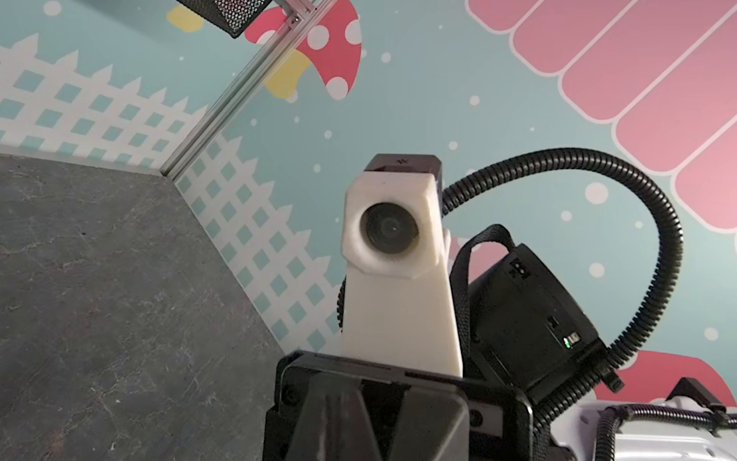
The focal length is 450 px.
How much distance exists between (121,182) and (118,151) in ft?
0.28

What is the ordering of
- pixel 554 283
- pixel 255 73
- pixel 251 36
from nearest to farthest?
pixel 554 283, pixel 251 36, pixel 255 73

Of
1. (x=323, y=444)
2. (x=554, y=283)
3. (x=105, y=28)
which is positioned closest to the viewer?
(x=323, y=444)

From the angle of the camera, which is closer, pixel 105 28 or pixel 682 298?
pixel 105 28

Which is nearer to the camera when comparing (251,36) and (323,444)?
(323,444)

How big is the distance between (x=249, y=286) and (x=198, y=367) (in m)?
0.28

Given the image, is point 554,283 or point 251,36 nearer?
point 554,283

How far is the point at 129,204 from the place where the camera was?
71.6 cm

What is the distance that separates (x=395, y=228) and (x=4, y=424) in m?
0.43

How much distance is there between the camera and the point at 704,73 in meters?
0.66

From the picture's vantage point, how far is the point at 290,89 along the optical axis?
860 mm

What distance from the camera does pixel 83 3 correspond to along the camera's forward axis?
20.84 inches

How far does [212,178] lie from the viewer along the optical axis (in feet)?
3.00

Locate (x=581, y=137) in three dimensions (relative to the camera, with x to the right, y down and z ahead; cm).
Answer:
(32.8, -14.0, 71.3)

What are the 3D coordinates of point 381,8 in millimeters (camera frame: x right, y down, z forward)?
(23, -395, 805)

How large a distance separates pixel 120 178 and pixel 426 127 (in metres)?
0.55

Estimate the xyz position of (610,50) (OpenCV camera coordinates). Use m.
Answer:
(0.373, -0.265, 0.697)

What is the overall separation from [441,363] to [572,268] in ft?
2.01

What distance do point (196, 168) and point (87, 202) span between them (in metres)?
0.31

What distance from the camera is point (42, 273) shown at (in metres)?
0.50

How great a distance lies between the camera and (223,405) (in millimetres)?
616

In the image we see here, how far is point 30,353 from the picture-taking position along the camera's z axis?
439 millimetres

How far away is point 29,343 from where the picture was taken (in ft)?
1.46
